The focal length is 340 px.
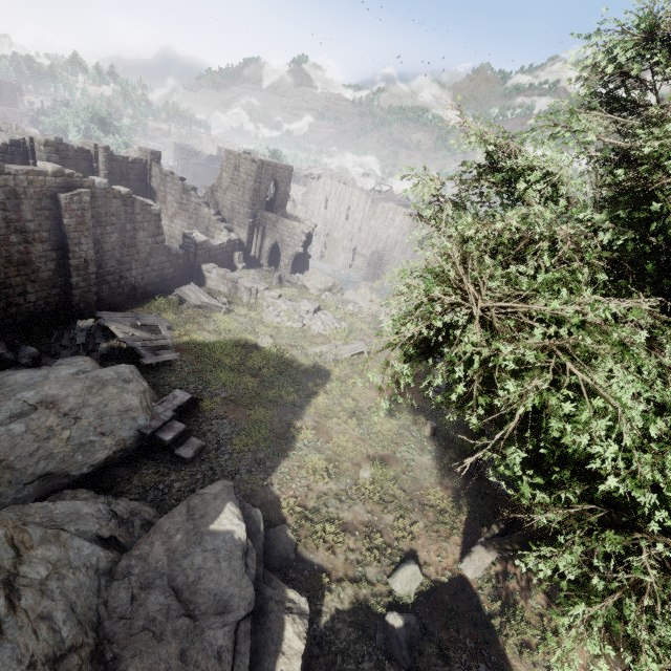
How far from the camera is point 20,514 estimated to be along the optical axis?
25.2 ft

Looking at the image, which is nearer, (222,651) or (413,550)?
(222,651)

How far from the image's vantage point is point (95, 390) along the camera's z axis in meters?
11.4

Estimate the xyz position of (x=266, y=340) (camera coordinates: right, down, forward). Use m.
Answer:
(-4.09, 0.28, 19.98)

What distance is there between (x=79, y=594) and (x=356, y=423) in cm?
1044

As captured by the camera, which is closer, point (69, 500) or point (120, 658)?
point (120, 658)

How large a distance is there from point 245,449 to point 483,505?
8940 millimetres

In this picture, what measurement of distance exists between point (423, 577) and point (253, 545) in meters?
4.94

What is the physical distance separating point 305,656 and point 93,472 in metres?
7.77

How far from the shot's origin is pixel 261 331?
20.9 metres

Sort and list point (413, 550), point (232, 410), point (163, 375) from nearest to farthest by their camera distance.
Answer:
point (413, 550), point (232, 410), point (163, 375)

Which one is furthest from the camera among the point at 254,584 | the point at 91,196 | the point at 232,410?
the point at 91,196

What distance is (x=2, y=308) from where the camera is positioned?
1502cm

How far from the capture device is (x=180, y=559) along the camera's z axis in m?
7.45

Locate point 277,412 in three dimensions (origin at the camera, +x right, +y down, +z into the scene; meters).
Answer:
(-2.55, 3.38, 14.70)

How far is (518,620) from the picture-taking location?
9.02 m

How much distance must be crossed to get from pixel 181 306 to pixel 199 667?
1965 cm

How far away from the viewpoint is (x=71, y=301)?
17.5 meters

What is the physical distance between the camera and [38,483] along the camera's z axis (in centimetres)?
928

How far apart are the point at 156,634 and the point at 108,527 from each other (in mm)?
3154

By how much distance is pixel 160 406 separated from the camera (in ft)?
40.8

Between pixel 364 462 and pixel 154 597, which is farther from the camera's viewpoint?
pixel 364 462

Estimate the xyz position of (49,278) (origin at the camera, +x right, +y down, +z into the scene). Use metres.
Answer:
(-13.93, -2.79, 16.36)
